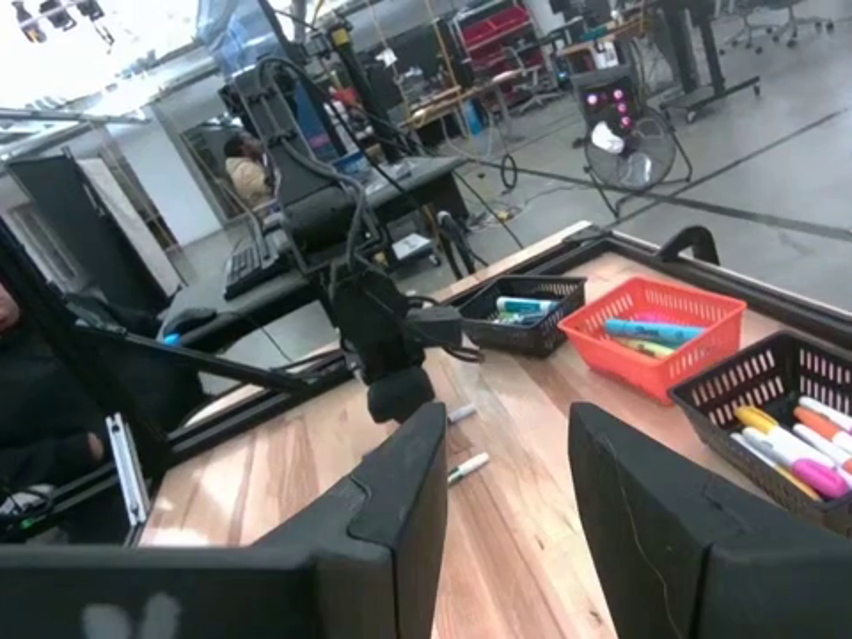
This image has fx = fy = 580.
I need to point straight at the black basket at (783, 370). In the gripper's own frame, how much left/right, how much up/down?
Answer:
Right 25.2 cm and down 13.9 cm
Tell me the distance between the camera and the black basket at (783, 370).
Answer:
45.4 cm
